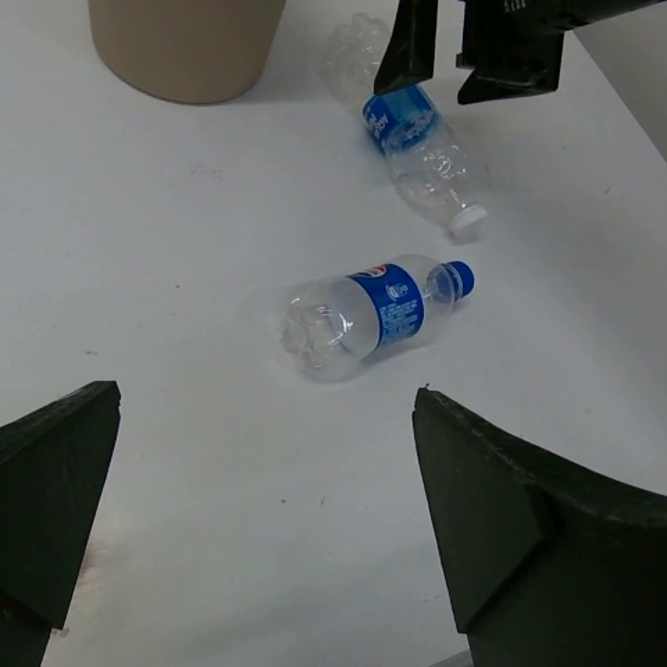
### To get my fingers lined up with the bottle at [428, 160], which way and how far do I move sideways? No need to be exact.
right 13cm

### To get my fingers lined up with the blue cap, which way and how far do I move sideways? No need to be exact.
right 14cm

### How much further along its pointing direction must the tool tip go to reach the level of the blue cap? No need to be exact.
22cm

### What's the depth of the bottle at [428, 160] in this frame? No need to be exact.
49cm

